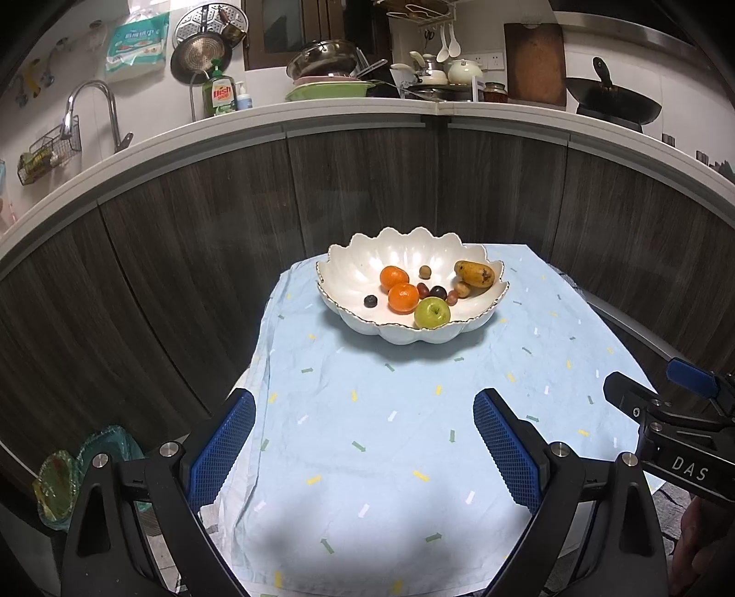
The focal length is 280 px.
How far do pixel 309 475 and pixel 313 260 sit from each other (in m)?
0.434

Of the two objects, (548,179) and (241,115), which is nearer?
(241,115)

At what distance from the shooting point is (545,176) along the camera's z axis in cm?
47.8

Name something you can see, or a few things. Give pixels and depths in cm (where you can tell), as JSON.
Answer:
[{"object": "green apple", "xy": [432, 312], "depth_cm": 34.8}, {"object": "white scalloped bowl", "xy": [363, 261], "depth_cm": 49.3}, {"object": "wok", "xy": [611, 103]}, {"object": "sink tap", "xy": [114, 111]}, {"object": "yellow-brown mango", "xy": [475, 273], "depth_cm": 39.2}]

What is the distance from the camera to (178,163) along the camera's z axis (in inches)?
14.75

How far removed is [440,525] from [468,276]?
33.4 centimetres

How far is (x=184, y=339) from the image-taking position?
54.2 cm

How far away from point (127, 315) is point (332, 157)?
0.553 m

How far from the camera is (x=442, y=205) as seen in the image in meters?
0.784

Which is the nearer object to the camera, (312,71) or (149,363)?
(149,363)

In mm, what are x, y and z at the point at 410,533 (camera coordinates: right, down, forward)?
(40, 186, 180)

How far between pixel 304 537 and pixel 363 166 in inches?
26.94

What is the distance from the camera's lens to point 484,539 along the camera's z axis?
0.164 metres

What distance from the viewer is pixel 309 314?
1.399ft

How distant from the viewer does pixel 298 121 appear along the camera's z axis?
0.466 m

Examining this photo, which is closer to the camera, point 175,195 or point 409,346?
point 409,346

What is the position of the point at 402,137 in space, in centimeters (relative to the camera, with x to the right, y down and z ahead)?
(9.9, -44.6, 61.5)

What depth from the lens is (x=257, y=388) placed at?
316 millimetres
